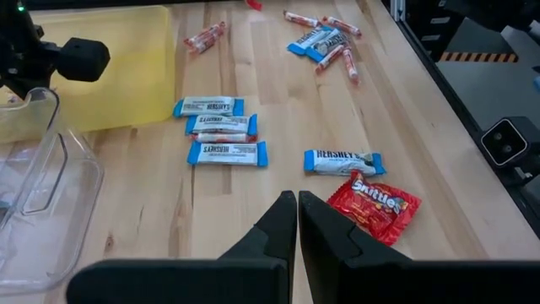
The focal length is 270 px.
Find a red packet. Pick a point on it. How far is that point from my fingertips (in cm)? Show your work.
Where the fingertips would meet: at (297, 202), depth ≈ 11.0 cm
Red packet: at (375, 203), depth ≈ 28.9 cm
Ahead = object depth − fingertip depth = 28.9 − 11.0 = 17.9 cm
Right of the fingertips ≈ 10.0 cm
Down from the fingertips ≈ 3.2 cm
Total distance = √(ahead² + right² + down²) = √(17.9² + 10.0² + 3.2²) = 20.8 cm
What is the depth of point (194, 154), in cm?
33.1
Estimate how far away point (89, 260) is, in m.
0.269
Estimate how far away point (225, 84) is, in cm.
41.3
